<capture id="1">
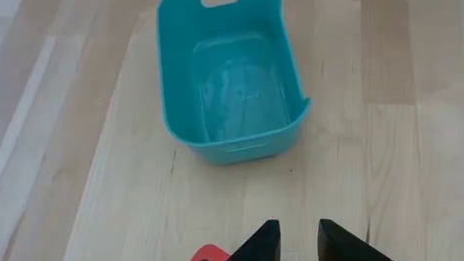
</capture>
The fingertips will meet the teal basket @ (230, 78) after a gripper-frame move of 46 millimetres left, 38 millimetres up and 221 millimetres forward.
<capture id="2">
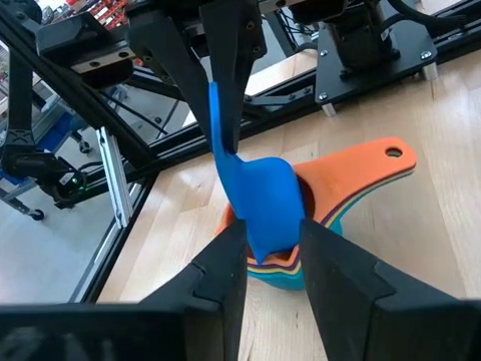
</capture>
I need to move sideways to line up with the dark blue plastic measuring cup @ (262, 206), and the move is 2 millimetres left.
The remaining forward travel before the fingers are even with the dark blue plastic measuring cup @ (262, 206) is 69 millimetres.
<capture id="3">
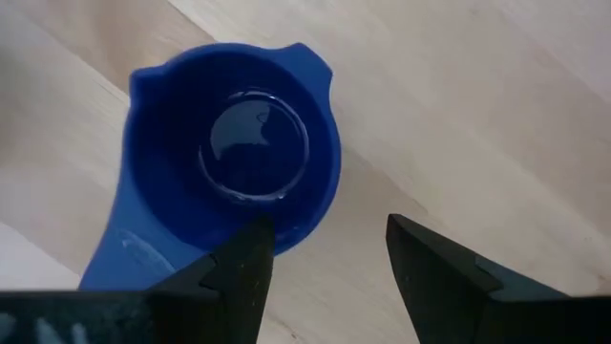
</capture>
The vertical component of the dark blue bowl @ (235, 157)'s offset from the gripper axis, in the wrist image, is 9 millimetres up.
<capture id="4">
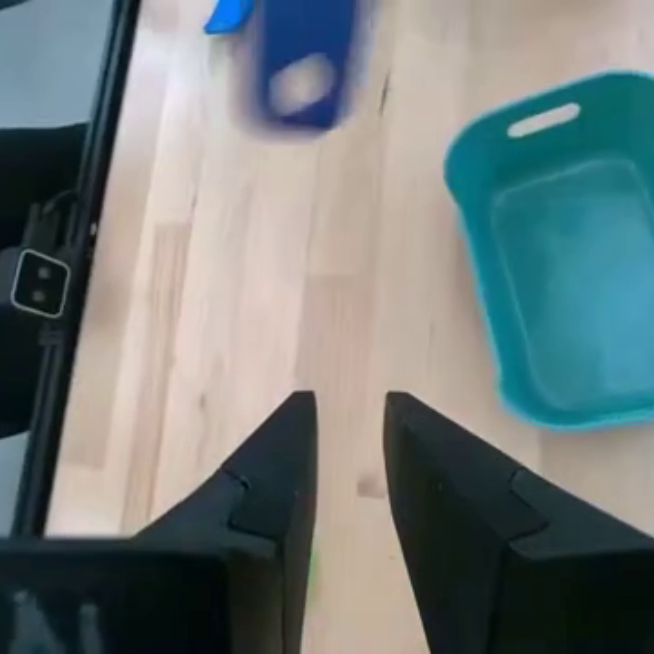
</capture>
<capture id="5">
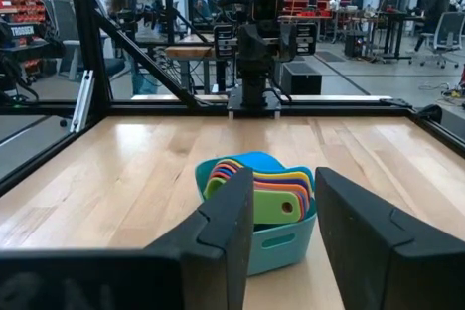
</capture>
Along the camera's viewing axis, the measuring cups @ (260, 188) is 305 millimetres out.
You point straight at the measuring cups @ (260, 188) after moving 9 millimetres left and 103 millimetres down.
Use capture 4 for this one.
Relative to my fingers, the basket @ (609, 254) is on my right.
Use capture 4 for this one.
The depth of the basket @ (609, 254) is 299 millimetres.
